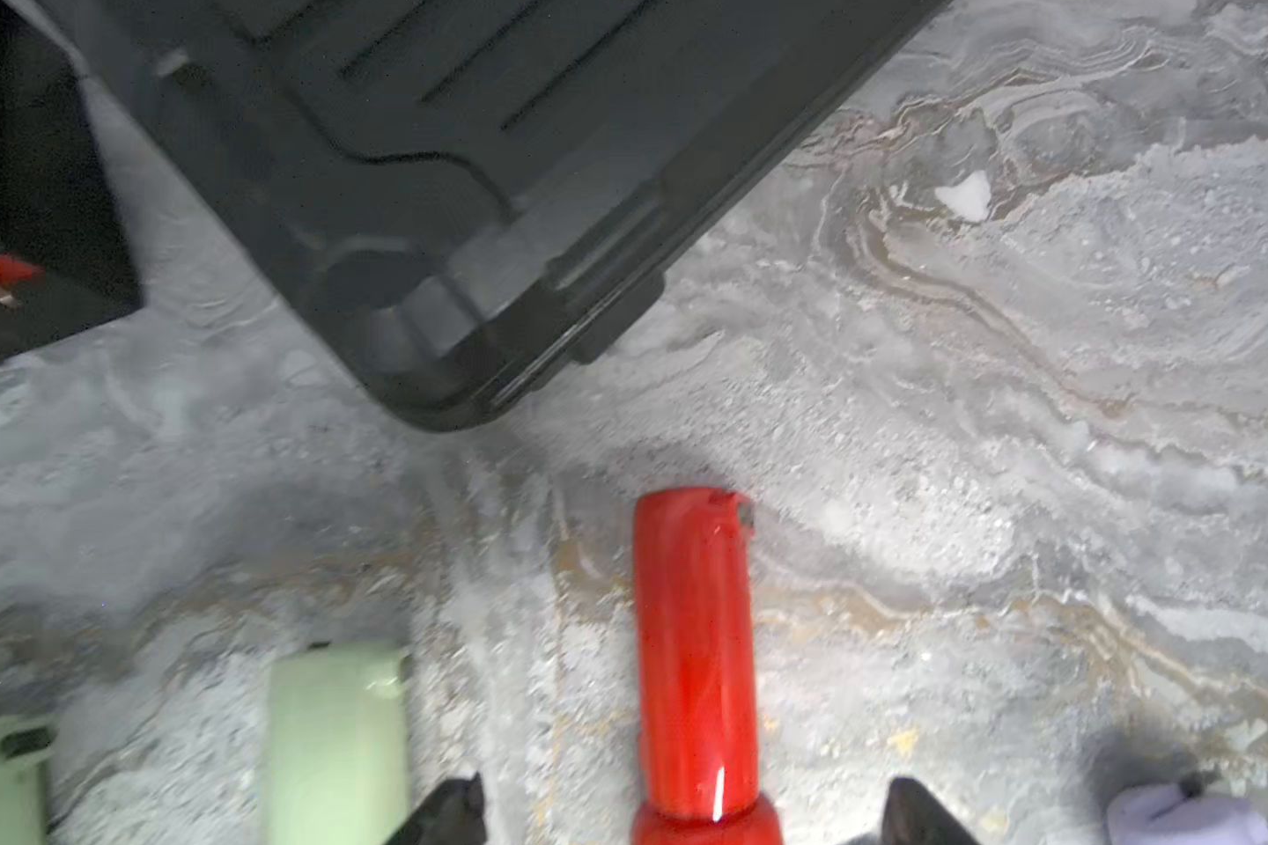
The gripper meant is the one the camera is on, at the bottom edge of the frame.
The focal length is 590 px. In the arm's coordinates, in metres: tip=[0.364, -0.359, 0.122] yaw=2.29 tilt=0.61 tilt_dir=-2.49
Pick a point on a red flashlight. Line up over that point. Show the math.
Red flashlight: pixel (696, 696)
Spot straight below the gripper: (668, 708)
Offset right in the image ≈ 0.007 m
Offset up in the image ≈ 0.003 m
Image right, in the arm's axes = (cos(yaw), sin(yaw)) = (cos(2.29), sin(2.29)) = (-0.659, 0.752)
Image up, in the arm's axes = (-sin(yaw), cos(yaw)) = (-0.752, -0.659)
Move = offset right * image right + offset up * image up = 0.007 * (-0.659, 0.752) + 0.003 * (-0.752, -0.659) = (-0.007, 0.003) m
New position = tip + move = (0.364, -0.359) + (-0.007, 0.003) = (0.357, -0.356) m
Length of the move = sqrt((-0.007)^2 + 0.003^2) = 0.008 m
Already lined up (within 0.02 m)? 0.008 < 0.02, so yes
